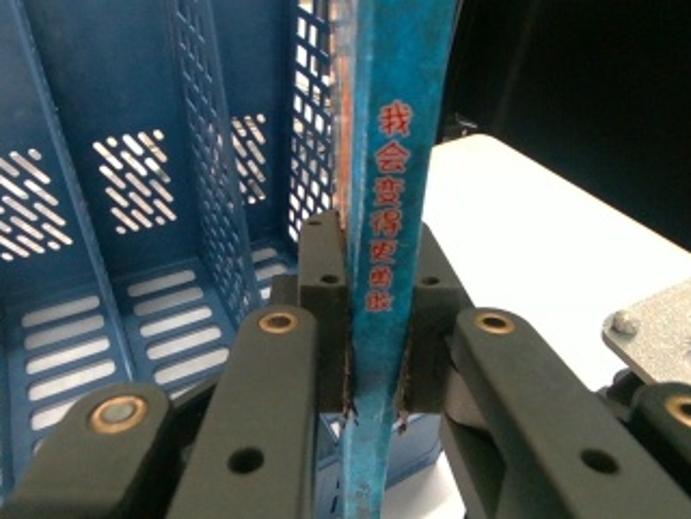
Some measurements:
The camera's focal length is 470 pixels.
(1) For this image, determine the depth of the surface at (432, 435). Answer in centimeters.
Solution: About 28.2 cm
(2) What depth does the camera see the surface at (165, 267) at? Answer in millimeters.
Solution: About 429 mm
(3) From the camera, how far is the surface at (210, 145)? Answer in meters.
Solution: About 0.297 m
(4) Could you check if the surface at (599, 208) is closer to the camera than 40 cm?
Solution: No
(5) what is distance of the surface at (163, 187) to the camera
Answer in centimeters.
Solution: About 37.7 cm
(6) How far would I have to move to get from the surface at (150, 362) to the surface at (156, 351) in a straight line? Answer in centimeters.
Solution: About 1.3 cm
